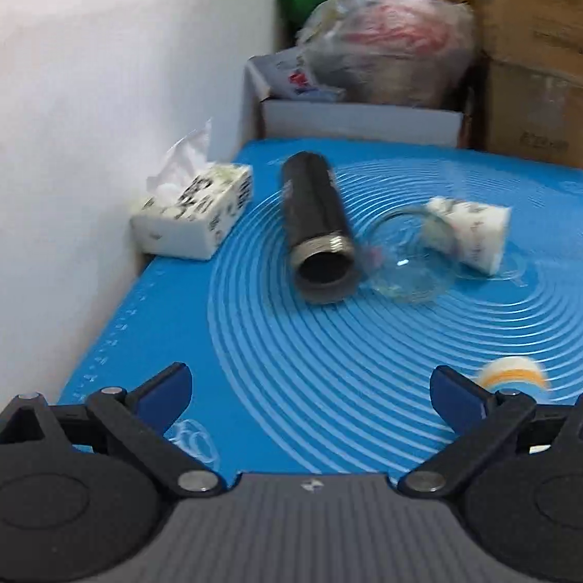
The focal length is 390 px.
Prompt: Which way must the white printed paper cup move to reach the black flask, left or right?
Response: Left

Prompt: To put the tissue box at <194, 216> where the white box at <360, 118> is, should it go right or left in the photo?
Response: Right

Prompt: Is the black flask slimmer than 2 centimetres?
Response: No

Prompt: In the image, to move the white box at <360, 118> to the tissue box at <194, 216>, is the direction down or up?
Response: Down

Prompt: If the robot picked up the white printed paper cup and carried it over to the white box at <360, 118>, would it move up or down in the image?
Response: Up

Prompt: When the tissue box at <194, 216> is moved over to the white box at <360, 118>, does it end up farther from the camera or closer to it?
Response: Farther

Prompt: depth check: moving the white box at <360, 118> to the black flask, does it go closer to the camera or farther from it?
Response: Closer

